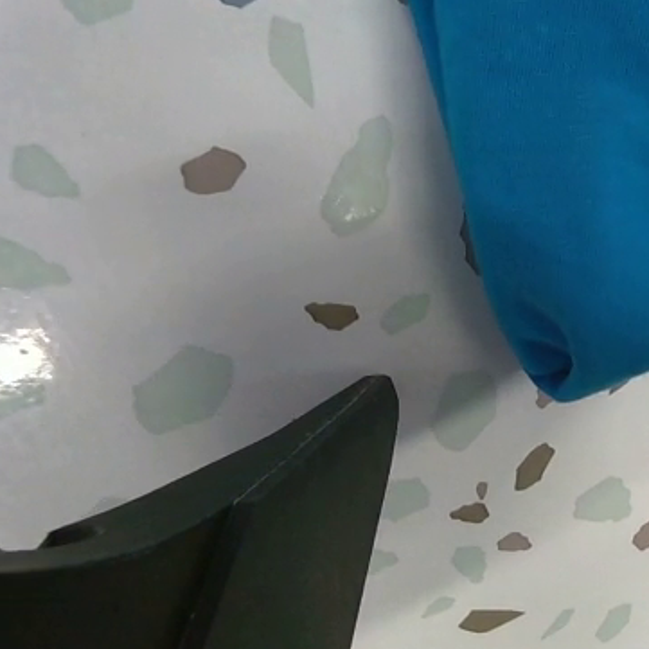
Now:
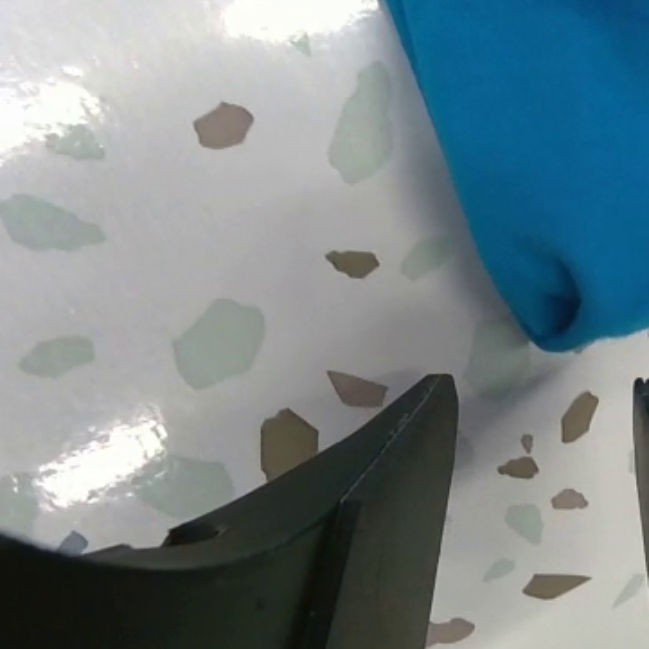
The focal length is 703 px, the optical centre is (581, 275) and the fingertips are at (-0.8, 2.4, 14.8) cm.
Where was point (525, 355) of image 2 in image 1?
[492, 409]
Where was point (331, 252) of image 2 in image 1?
[311, 304]
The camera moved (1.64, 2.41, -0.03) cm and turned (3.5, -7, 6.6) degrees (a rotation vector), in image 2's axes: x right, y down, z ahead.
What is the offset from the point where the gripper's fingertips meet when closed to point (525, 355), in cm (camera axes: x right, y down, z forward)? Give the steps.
Match in image 1: (492, 409)
Lens distortion: small
With the camera's turn undone = (492, 409) rotated by (-3.5, 7, -6.6) degrees = (596, 458)
Disparity in y = 458 − 355 = 103 px
Pixels from centre = 458 − 275 = 183 px
Depth = (focal length × move down − pixels from centre × move ahead) ÷ disparity = (703 × 2.41 − 183 × (-0.03)) ÷ 103 = (1694.23 − (-5.49)) ÷ 103 = 1699.72 ÷ 103 = 16.5 cm
Right of the camera = (x − centre x) × depth ÷ focal length = (525 − 581) × 16.5 ÷ 703 = -1.3 cm
Down from the camera = (y − centre y) × depth ÷ focal length = (355 − 275) × 16.5 ÷ 703 = 1.9 cm
From the fingertips = (right, down, depth) − fingertips = (-1.3, 1.9, 16.5) − (-0.8, 2.4, 14.8) = (-0.5, -0.5, 1.7) cm
Would closing now pinch that exact spot? no
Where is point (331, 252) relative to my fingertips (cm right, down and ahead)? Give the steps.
Match in image 1: (311, 304)
Lens distortion: small
With the camera's turn undone = (311, 304) rotated by (-3.5, 7, -6.6) degrees = (412, 370)
Disparity in y = 370 − 252 = 118 px
Pixels from centre = 370 − 275 = 95 px
Depth = (focal length × move down − pixels from centre × move ahead) ÷ disparity = (703 × 2.41 − 95 × (-0.03)) ÷ 118 = (1694.23 − (-2.85)) ÷ 118 = 1697.08 ÷ 118 = 14.4 cm
Right of the camera = (x − centre x) × depth ÷ focal length = (331 − 581) × 14.4 ÷ 703 = -5.1 cm
Down from the camera = (y − centre y) × depth ÷ focal length = (252 − 275) × 14.4 ÷ 703 = -0.5 cm
From the fingertips = (right, down, depth) − fingertips = (-5.1, -0.5, 14.4) − (-0.8, 2.4, 14.8) = (-4.3, -2.9, -0.4) cm
Would closing now pinch that exact spot? no
